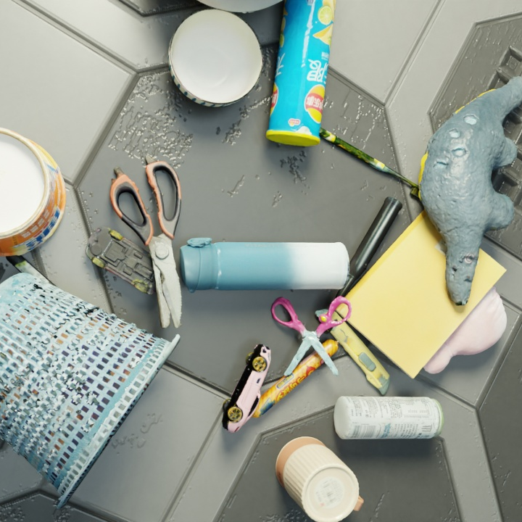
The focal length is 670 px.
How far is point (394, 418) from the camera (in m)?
0.91
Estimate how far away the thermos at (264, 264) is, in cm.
86.9
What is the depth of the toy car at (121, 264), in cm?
83.8
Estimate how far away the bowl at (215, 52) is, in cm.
83.7
